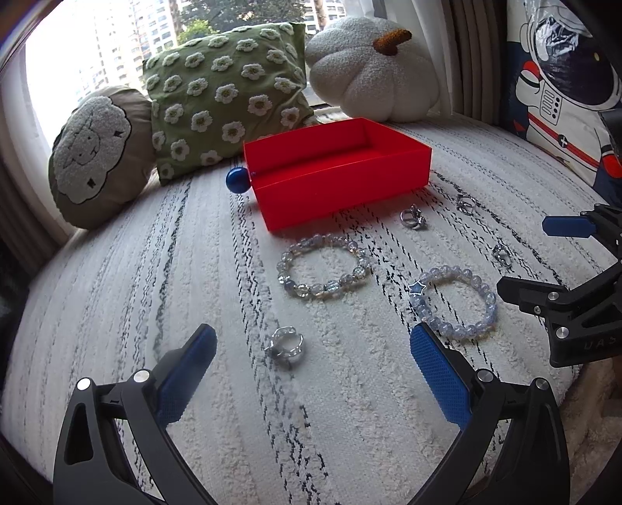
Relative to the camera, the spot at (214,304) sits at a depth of 192 millimeters.
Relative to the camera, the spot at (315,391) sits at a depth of 131 millimeters.
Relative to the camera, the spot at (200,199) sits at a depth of 343 millimeters.
